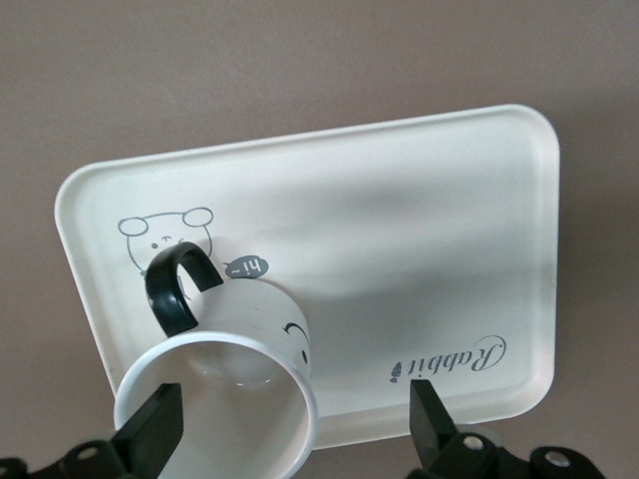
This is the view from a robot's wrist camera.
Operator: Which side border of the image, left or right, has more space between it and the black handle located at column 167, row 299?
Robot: right
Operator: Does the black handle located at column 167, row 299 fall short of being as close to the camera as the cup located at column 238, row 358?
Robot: no
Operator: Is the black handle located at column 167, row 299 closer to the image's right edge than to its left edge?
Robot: no
